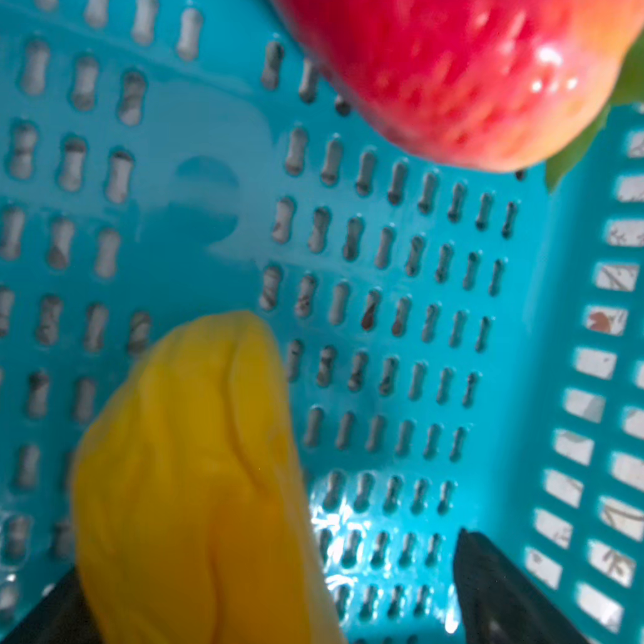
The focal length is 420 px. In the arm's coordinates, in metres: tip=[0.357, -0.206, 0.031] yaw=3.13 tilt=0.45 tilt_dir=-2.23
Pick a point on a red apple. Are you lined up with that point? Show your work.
Red apple: at (468, 39)
Going straight down, the gripper lands at: (286, 561)
Offset right in the image ≈ 0.021 m
Offset up in the image ≈ 0.093 m
Image right, in the arm's axes = (cos(yaw), sin(yaw)) = (cos(3.13), sin(3.13)) = (-1.000, 0.012)
Image up, in the arm's axes = (-sin(yaw), cos(yaw)) = (-0.012, -1.000)
Move = offset right × image right + offset up × image up = 0.021 × (-1.000, 0.012) + 0.093 × (-0.012, -1.000) = (-0.022, -0.093) m
Target = tip + move = (0.357, -0.206) + (-0.022, -0.093) = (0.335, -0.299) m
Length of the move = √((-0.022)² + (-0.093)²) = 0.096 m
Lined up (within 0.02 m)? 0.096 ≥ 0.02, so no
